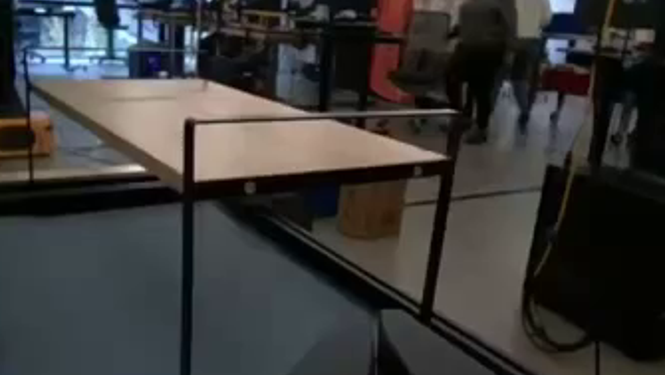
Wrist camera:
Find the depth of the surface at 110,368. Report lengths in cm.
~42.1 centimeters
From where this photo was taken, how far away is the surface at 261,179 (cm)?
~36.6 centimeters
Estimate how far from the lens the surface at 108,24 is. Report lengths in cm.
~391.4 centimeters
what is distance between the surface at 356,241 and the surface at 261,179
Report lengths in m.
~2.841 meters
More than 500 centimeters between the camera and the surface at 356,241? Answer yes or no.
no
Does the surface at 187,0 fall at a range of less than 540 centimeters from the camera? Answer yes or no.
yes
